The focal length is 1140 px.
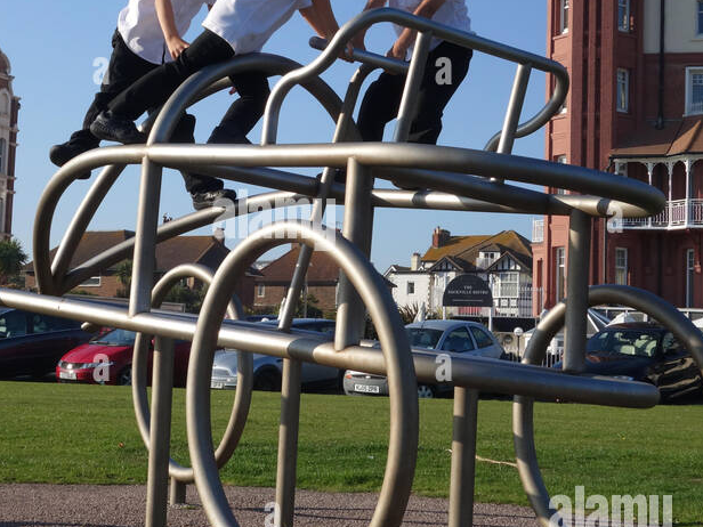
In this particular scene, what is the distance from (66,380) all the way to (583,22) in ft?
86.8

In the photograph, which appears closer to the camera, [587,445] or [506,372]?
[506,372]

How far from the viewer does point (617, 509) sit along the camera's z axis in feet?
19.7

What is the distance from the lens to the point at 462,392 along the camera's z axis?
3516 millimetres

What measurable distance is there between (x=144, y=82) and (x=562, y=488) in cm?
384

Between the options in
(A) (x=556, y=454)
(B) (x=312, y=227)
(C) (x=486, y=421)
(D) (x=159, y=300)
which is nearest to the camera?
(B) (x=312, y=227)

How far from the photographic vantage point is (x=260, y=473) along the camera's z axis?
23.7ft

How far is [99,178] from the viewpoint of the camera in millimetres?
4758

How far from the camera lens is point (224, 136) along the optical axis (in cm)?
451

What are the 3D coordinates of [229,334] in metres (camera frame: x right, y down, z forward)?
(-0.38, 0.22, 3.52)

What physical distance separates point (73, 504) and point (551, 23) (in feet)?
126

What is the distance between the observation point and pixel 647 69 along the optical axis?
42205mm

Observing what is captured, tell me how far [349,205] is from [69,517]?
2757 millimetres

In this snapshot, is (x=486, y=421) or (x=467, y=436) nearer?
(x=467, y=436)

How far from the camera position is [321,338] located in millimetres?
3277

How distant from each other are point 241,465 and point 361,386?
12.6m

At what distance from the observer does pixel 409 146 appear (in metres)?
3.11

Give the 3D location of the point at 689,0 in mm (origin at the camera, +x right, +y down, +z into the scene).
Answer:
(12167, -9491, 42204)

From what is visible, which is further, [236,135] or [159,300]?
[159,300]

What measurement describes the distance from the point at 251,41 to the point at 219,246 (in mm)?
65428

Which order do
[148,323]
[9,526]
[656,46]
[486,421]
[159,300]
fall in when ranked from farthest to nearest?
[656,46]
[486,421]
[159,300]
[9,526]
[148,323]

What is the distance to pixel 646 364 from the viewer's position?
19.0 m

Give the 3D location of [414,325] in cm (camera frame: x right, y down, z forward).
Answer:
(117, 116, 2143)
